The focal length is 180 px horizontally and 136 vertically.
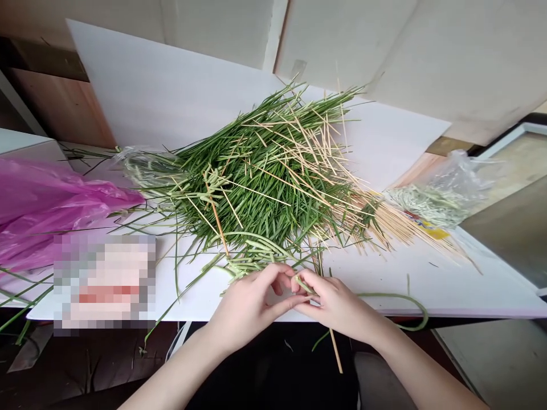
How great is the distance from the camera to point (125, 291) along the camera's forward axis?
300mm

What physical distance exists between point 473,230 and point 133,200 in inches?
44.30

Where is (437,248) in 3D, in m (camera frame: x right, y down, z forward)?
(0.475, 0.170, 0.516)

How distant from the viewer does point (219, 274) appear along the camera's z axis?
318mm

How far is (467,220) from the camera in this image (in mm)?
662

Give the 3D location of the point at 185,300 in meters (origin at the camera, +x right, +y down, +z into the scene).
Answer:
(-0.134, 0.193, 0.273)

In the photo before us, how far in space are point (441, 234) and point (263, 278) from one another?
635 mm

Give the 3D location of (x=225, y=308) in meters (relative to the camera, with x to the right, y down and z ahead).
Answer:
(-0.056, 0.162, 0.210)

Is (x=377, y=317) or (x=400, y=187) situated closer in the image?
(x=377, y=317)

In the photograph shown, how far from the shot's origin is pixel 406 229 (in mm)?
567

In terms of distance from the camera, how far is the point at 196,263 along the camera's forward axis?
326 mm

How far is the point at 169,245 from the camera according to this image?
349 mm

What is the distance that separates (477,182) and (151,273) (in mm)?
830

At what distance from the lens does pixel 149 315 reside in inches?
10.10

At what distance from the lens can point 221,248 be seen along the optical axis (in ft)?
1.190

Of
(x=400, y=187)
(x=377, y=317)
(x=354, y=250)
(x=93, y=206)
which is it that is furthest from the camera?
(x=400, y=187)

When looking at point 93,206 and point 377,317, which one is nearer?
point 377,317

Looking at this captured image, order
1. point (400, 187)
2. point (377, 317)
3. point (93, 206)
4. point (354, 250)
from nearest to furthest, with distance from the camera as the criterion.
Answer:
point (377, 317), point (93, 206), point (354, 250), point (400, 187)

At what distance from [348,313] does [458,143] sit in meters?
0.874

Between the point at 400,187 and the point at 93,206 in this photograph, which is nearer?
the point at 93,206

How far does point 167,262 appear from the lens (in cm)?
32.0

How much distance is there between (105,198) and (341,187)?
55.1cm

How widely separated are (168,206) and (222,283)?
0.259m
